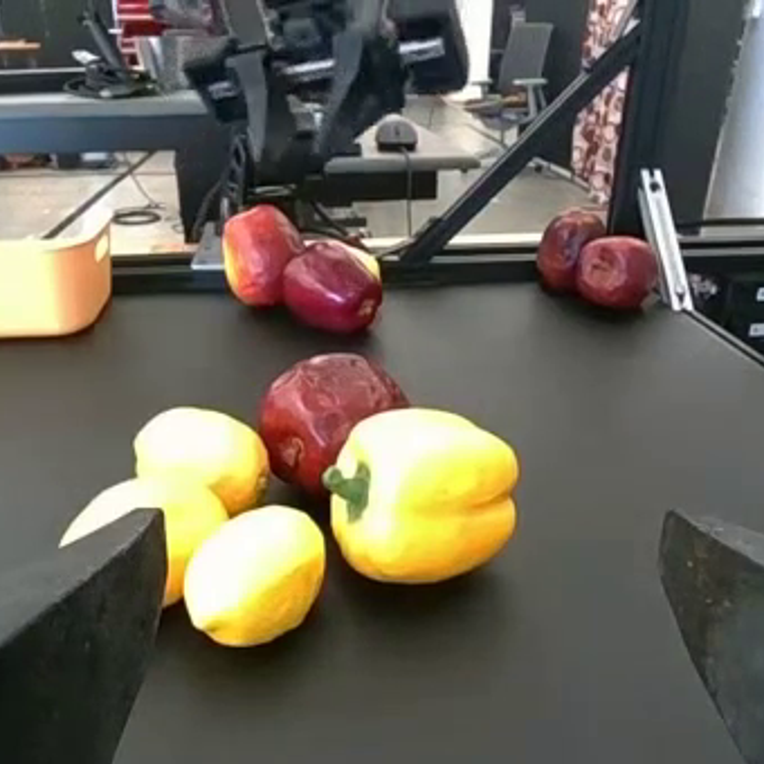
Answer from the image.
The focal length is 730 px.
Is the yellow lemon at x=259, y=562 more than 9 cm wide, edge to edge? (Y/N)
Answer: N
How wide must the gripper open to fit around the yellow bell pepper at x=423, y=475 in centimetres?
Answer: About 7.7 cm.
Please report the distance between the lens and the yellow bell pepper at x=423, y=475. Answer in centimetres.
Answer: About 30.2 cm from the camera.
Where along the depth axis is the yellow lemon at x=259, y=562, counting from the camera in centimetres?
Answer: Roughly 28.9 cm.
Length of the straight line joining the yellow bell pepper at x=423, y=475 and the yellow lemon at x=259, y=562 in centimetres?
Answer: They're about 7.6 cm apart.
